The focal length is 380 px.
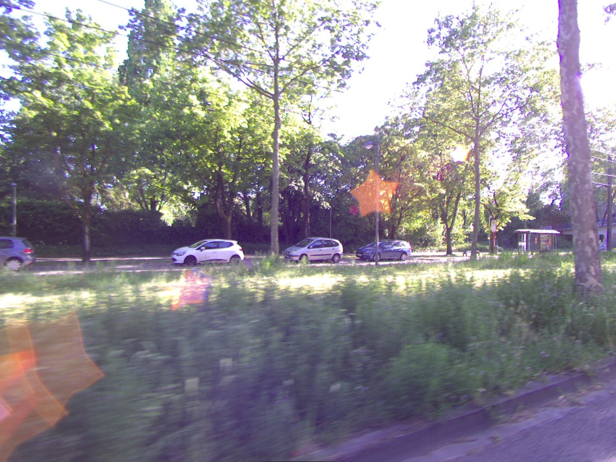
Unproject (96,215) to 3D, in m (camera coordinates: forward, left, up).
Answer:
(27.33, 15.45, 1.08)

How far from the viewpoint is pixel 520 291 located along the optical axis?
6102mm

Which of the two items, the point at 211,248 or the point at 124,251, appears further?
the point at 124,251

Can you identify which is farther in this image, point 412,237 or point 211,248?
point 412,237

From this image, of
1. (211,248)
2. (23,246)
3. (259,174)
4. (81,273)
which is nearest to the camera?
(81,273)

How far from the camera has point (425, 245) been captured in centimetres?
4415

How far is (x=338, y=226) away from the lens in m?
37.4

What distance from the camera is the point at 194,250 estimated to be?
20851 mm

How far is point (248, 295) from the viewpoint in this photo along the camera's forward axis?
4.53 metres

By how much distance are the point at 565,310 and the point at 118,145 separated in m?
21.5

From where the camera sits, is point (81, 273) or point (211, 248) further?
point (211, 248)

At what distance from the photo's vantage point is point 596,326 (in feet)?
16.3

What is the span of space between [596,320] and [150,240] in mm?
30032

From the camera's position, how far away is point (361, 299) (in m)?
4.98

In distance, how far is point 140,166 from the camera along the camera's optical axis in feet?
86.2

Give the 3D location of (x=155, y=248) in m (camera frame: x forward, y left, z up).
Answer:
(29.04, 11.82, -1.27)

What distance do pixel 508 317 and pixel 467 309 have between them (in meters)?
1.59

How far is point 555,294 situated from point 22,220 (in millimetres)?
29992

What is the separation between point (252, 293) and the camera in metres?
4.80

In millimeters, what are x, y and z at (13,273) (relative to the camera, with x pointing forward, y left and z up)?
(10110, 7992, -1105)

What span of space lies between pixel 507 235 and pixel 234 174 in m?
69.5

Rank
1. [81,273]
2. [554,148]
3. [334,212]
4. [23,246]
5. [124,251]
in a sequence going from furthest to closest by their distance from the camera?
[334,212], [554,148], [124,251], [23,246], [81,273]

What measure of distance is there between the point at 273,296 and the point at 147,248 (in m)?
26.4
